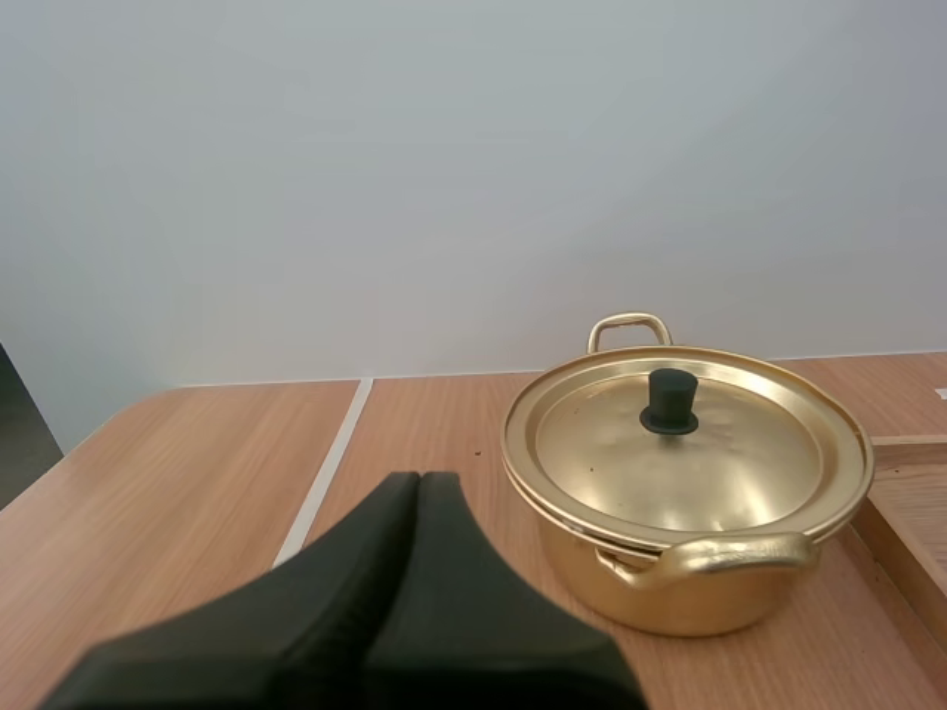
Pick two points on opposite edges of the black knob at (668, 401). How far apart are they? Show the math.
Physical span ≈ 3.1 cm
Endpoints: (668, 369), (668, 435)
Span in pixels = 435 - 369 = 66 px
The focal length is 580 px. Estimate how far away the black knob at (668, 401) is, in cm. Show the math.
Distance = focal length · physical span / span in pixels = 580 · 3.1 / 66 = 27.2 cm
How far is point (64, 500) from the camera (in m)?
0.388
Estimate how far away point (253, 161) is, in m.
0.431
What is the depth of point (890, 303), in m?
0.458
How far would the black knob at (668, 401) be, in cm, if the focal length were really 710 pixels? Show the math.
Distance = focal length · physical span / span in pixels = 710 · 3.1 / 66 = 33.3 cm
